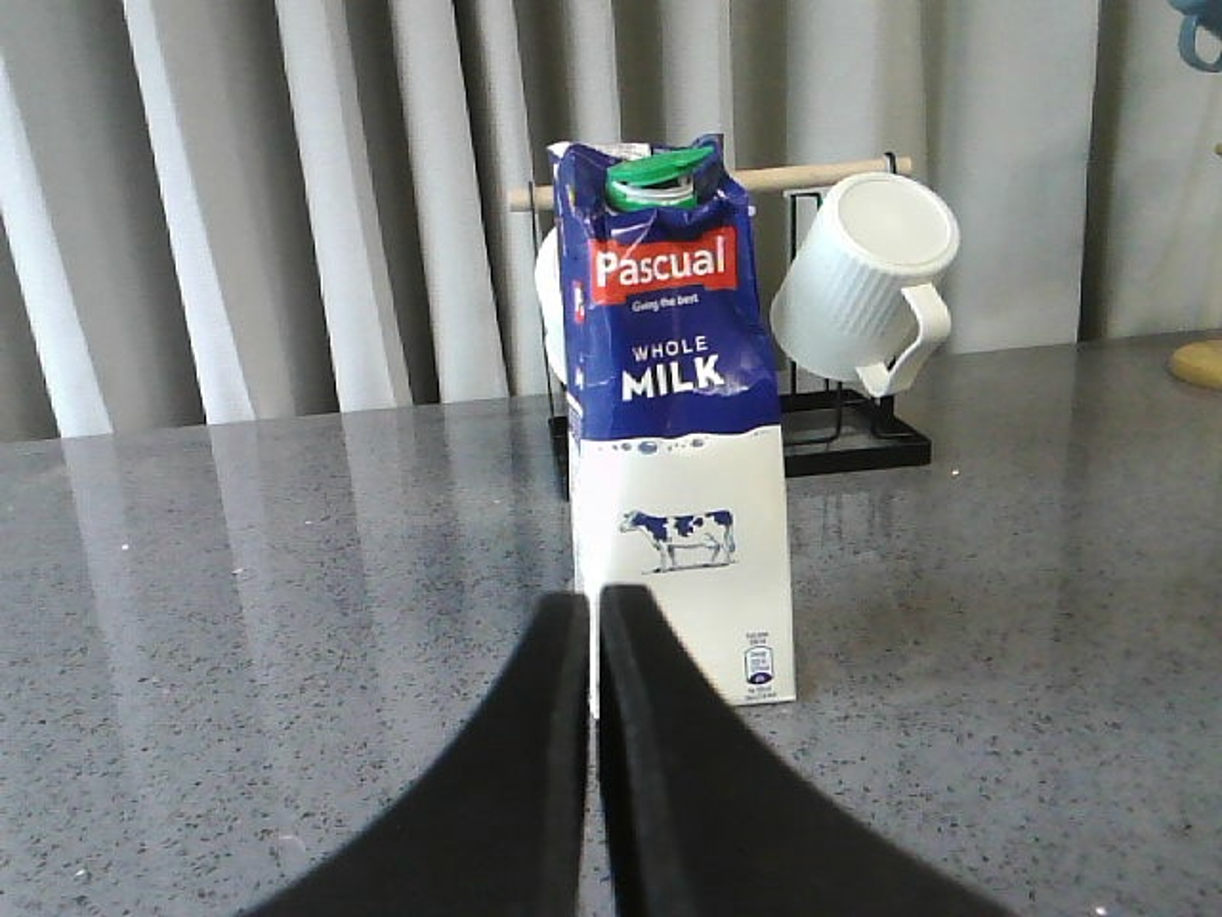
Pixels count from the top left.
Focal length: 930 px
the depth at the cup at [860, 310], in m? about 0.506 m
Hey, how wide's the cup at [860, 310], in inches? about 3.5 in
